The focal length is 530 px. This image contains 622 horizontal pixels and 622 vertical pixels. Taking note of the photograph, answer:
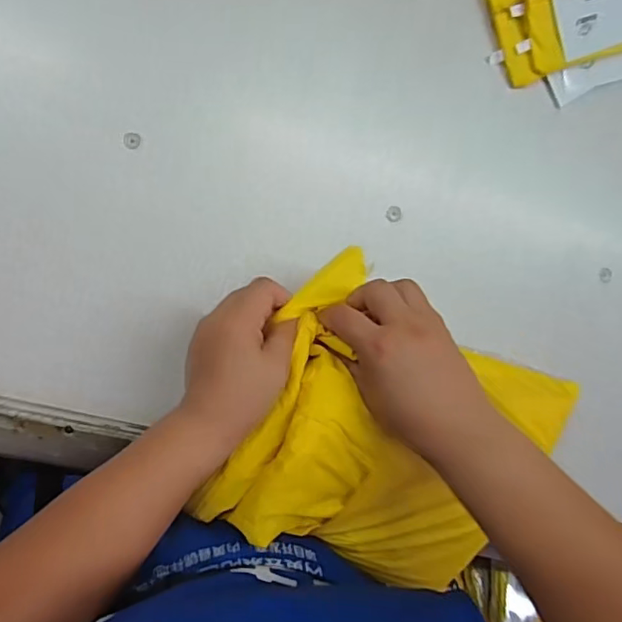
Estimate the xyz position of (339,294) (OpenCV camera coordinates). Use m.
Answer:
(0.018, -0.013, 0.418)

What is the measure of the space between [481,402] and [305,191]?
0.792 ft

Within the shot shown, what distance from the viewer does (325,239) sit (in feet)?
1.643

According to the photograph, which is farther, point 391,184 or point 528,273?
point 528,273

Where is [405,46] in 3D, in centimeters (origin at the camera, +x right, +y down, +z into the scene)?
(8.4, -24.7, 51.3)

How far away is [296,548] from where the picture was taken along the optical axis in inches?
15.55

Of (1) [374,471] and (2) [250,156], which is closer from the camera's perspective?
(1) [374,471]

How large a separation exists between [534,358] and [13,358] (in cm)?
50.2

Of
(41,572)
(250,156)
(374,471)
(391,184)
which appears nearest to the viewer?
(41,572)

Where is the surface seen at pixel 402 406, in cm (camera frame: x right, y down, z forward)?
(5.5, 6.1, 35.4)

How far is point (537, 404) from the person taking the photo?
1.686ft

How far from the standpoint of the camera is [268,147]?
477 mm

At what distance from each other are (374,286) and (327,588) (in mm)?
198

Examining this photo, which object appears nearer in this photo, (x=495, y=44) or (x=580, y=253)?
(x=495, y=44)

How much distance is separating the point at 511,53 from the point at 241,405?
0.428 meters

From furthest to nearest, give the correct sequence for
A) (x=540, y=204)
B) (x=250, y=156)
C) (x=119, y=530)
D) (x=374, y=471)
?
(x=540, y=204)
(x=250, y=156)
(x=374, y=471)
(x=119, y=530)

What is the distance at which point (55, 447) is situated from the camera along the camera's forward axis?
431 millimetres

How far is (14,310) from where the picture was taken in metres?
0.424

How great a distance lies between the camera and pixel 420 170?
0.531 meters

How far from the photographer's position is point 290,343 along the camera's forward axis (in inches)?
15.05

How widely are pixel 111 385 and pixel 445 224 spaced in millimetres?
352

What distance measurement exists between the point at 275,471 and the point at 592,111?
48.5 centimetres

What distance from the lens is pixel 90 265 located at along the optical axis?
442 mm
